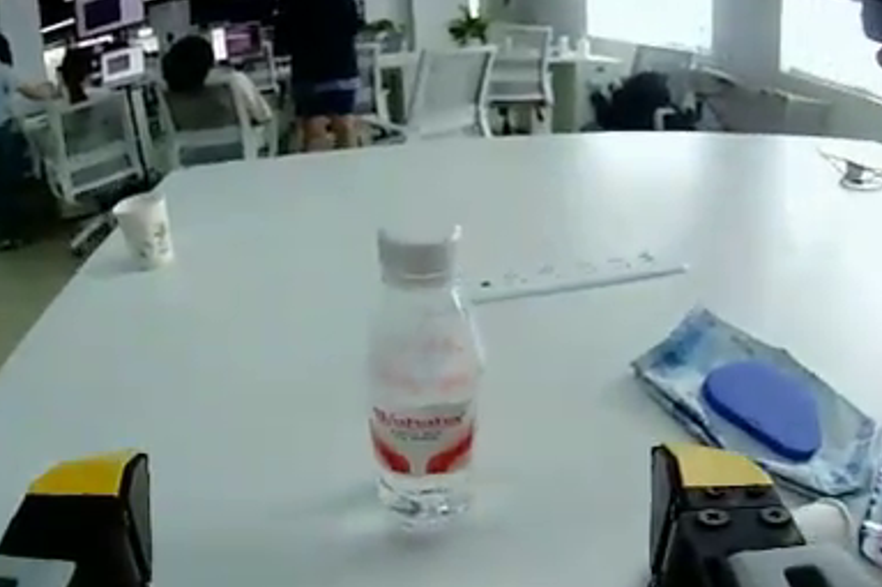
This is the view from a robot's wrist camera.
### Suppose the picture is reflected across a vertical line. Would the white paper cup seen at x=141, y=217 then sit to the right or left of the small blue-white packet seen at x=703, y=344?
Right.

### If the bottle seen at x=422, y=332 slid into the white paper cup, which way would the white paper cup get knocked from the camera's view, right or left?
Left.

### In the horizontal range covered by the bottle seen at x=422, y=332 and the small blue-white packet seen at x=703, y=344, is the small blue-white packet seen at x=703, y=344 at the right or left end?
Right.

### Would the lens need a longer focus distance for the white paper cup than for the bottle seen at x=422, y=332?
Yes.

### If depth is the z coordinate along the optical axis, pointing away from the lens, is the depth of the small blue-white packet seen at x=703, y=344 higher than that of the white paper cup?
No.

